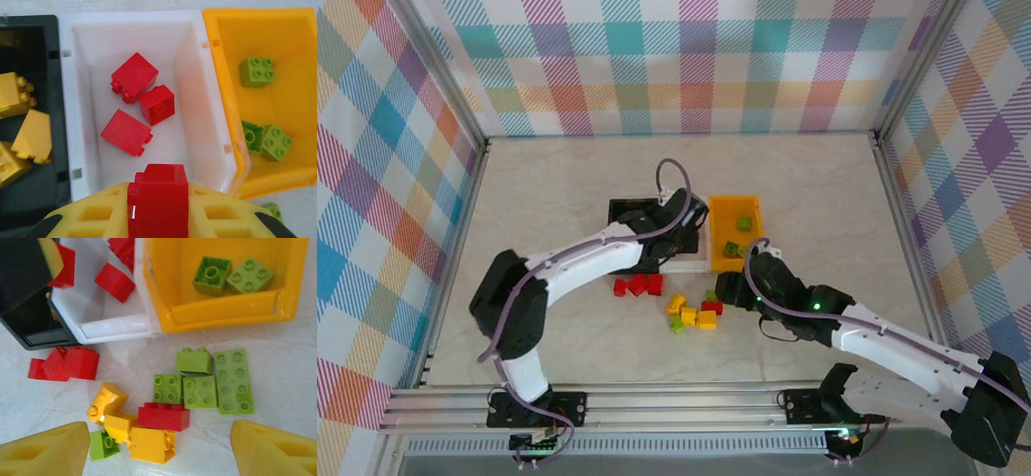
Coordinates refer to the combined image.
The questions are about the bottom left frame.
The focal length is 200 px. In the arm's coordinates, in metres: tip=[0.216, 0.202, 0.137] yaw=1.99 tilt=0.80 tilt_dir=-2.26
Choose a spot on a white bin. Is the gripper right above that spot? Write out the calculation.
White bin: pixel (114, 327)
Where the gripper would land: (209, 415)
Gap right in the picture ≈ -0.094 m
Gap up in the picture ≈ 0.100 m
Picture right, in the arm's axes = (cos(yaw), sin(yaw)) = (cos(1.99), sin(1.99)) = (-0.407, 0.913)
Picture up, in the arm's axes = (-sin(yaw), cos(yaw)) = (-0.913, -0.407)
Move = gap right × picture right + gap up × picture up = -0.094 × (-0.407, 0.913) + 0.100 × (-0.913, -0.407) = (-0.053, -0.127) m
Target = tip + move = (0.216, 0.202) + (-0.053, -0.127) = (0.163, 0.075) m
Length of the move = √((-0.053)² + (-0.127)²) = 0.138 m
Lined up (within 0.02 m)? 0.138 ≥ 0.02, so no
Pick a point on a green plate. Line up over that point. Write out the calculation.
Green plate: pixel (234, 380)
Where the gripper would land: (209, 415)
Gap right in the picture ≈ 0.028 m
Gap up in the picture ≈ 0.033 m
Picture right, in the arm's axes = (cos(yaw), sin(yaw)) = (cos(1.99), sin(1.99)) = (-0.407, 0.913)
Picture up, in the arm's axes = (-sin(yaw), cos(yaw)) = (-0.913, -0.407)
Move = gap right × picture right + gap up × picture up = 0.028 × (-0.407, 0.913) + 0.033 × (-0.913, -0.407) = (-0.042, 0.012) m
Target = tip + move = (0.216, 0.202) + (-0.042, 0.012) = (0.174, 0.214) m
Length of the move = √((-0.042)² + 0.012²) = 0.044 m
Lined up before moving (within 0.02 m)? 0.044 ≥ 0.02, so no
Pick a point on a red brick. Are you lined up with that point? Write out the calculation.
Red brick: pixel (164, 416)
Where the gripper would land: (209, 415)
Gap right in the picture ≈ -0.038 m
Gap up in the picture ≈ 0.000 m
Picture right, in the arm's axes = (cos(yaw), sin(yaw)) = (cos(1.99), sin(1.99)) = (-0.407, 0.913)
Picture up, in the arm's axes = (-sin(yaw), cos(yaw)) = (-0.913, -0.407)
Move = gap right × picture right + gap up × picture up = -0.038 × (-0.407, 0.913) + 0.000 × (-0.913, -0.407) = (0.015, -0.035) m
Target = tip + move = (0.216, 0.202) + (0.015, -0.035) = (0.231, 0.167) m
Length of the move = √(0.015² + (-0.035)²) = 0.038 m
Lined up (within 0.02 m)? 0.038 ≥ 0.02, so no
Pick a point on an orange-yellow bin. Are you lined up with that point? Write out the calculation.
Orange-yellow bin: pixel (223, 312)
Where the gripper would land: (209, 415)
Gap right in the picture ≈ 0.027 m
Gap up in the picture ≈ 0.093 m
Picture right, in the arm's axes = (cos(yaw), sin(yaw)) = (cos(1.99), sin(1.99)) = (-0.407, 0.913)
Picture up, in the arm's axes = (-sin(yaw), cos(yaw)) = (-0.913, -0.407)
Move = gap right × picture right + gap up × picture up = 0.027 × (-0.407, 0.913) + 0.093 × (-0.913, -0.407) = (-0.096, -0.013) m
Target = tip + move = (0.216, 0.202) + (-0.096, -0.013) = (0.120, 0.189) m
Length of the move = √((-0.096)² + (-0.013)²) = 0.097 m
Lined up (within 0.02 m)? 0.097 ≥ 0.02, so no
